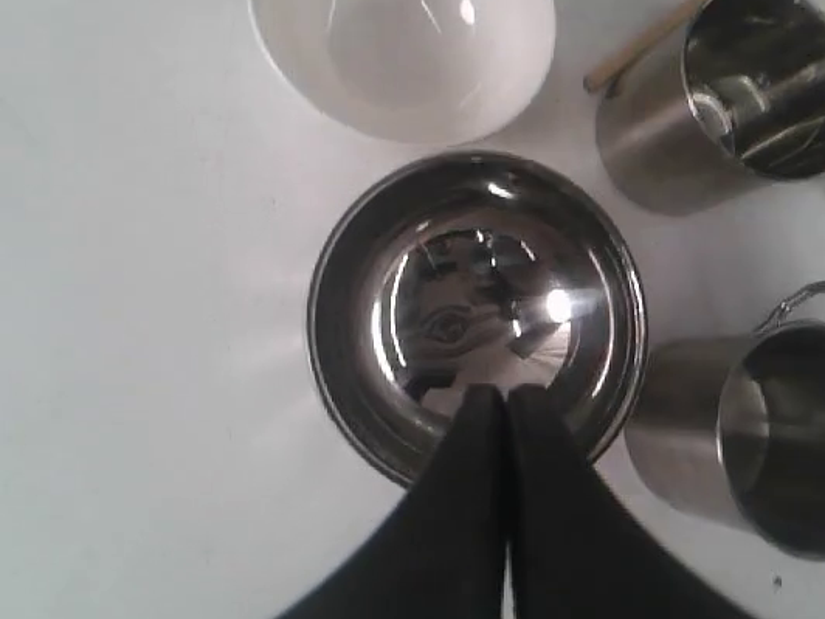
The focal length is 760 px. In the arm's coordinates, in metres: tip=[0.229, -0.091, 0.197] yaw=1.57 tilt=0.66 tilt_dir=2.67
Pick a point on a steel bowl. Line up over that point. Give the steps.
Steel bowl: pixel (473, 303)
Spot straight below the gripper: (363, 424)
Gap right in the image ≈ 0.040 m
Gap up in the image ≈ 0.041 m
Image right, in the arm's axes = (cos(yaw), sin(yaw)) = (cos(1.57), sin(1.57)) = (0.001, 1.000)
Image up, in the arm's axes = (-sin(yaw), cos(yaw)) = (-1.000, 0.001)
Move = gap right · image right + gap up · image up = 0.040 · (0.001, 1.000) + 0.041 · (-1.000, 0.001) = (-0.041, 0.040) m
Target = tip + move = (0.229, -0.091) + (-0.041, 0.040) = (0.188, -0.051) m
Length of the move = √((-0.041)² + 0.040²) = 0.057 m
Lined up to begin with (within 0.02 m)? 0.057 ≥ 0.02, so no
